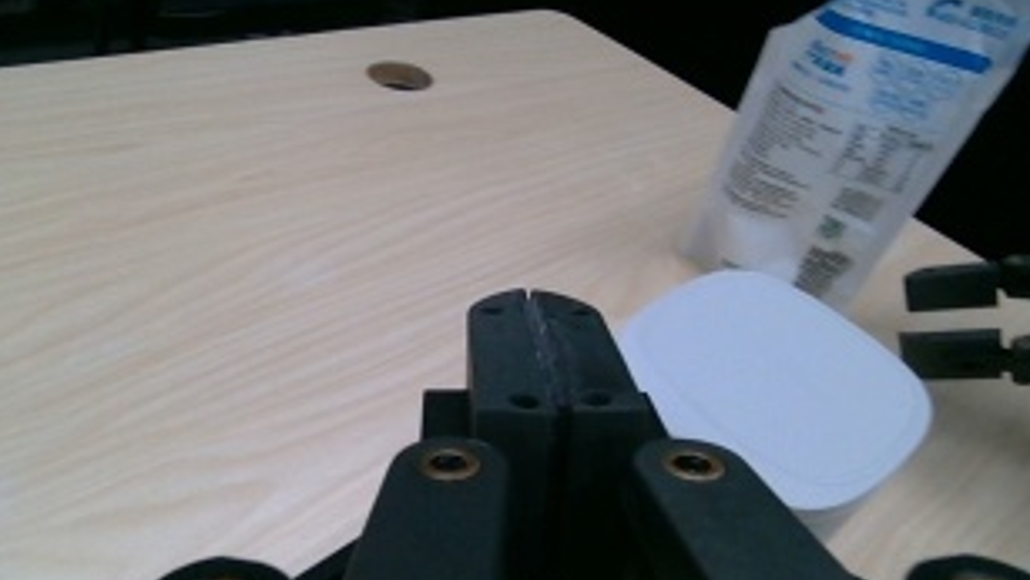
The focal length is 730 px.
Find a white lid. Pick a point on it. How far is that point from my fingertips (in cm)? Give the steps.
Where the fingertips would meet: at (541, 404), depth ≈ 11.4 cm
White lid: at (769, 380), depth ≈ 19.2 cm
Ahead = object depth − fingertip depth = 19.2 − 11.4 = 7.8 cm
Right of the fingertips ≈ 6.7 cm
Down from the fingertips ≈ -0.1 cm
Distance = √(ahead² + right² + down²) = √(7.8² + 6.7² + (-0.1)²) = 10.3 cm
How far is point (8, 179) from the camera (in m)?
0.374
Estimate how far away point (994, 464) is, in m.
0.365
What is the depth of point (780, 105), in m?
0.353
